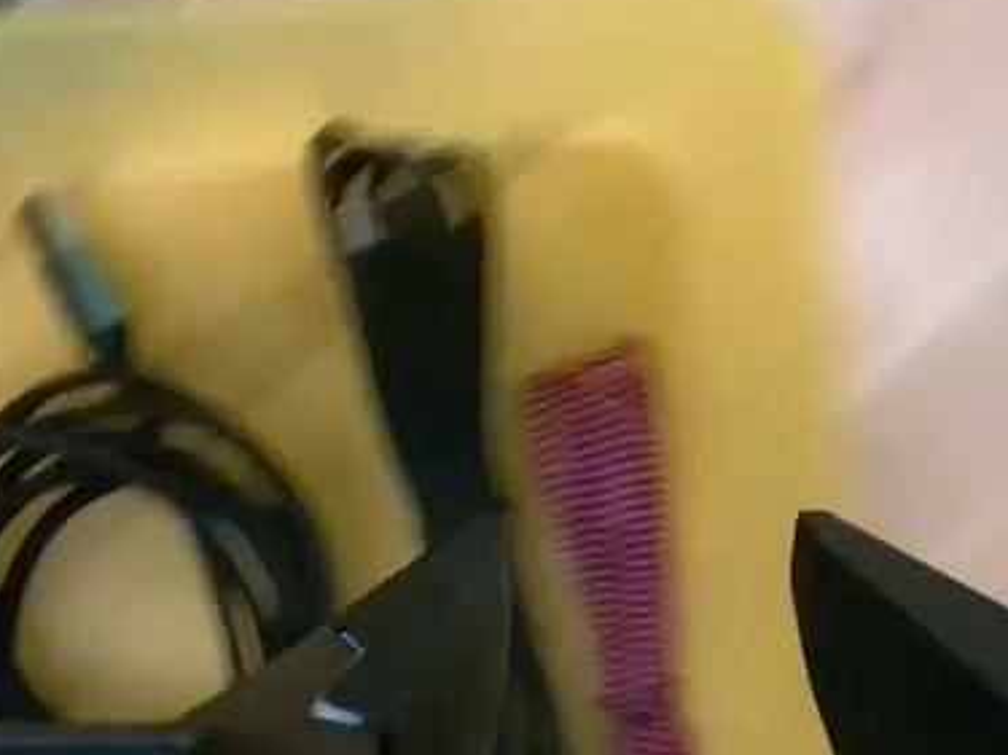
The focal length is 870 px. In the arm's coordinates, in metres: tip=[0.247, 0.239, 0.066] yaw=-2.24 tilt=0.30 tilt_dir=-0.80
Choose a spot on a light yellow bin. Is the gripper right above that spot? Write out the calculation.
Light yellow bin: at (759, 186)
Going straight down, the gripper lands at: (623, 477)
Offset right in the image ≈ 0.030 m
Offset up in the image ≈ 0.063 m
Image right, in the arm's axes = (cos(yaw), sin(yaw)) = (cos(-2.24), sin(-2.24)) = (-0.620, -0.784)
Image up, in the arm's axes = (-sin(yaw), cos(yaw)) = (0.784, -0.620)
Move = offset right × image right + offset up × image up = 0.030 × (-0.620, -0.784) + 0.063 × (0.784, -0.620) = (0.031, -0.063) m
New position = tip + move = (0.247, 0.239) + (0.031, -0.063) = (0.278, 0.176) m
Distance to move = √(0.031² + (-0.063)²) = 0.070 m
Lined up (within 0.02 m)? 0.070 ≥ 0.02, so no
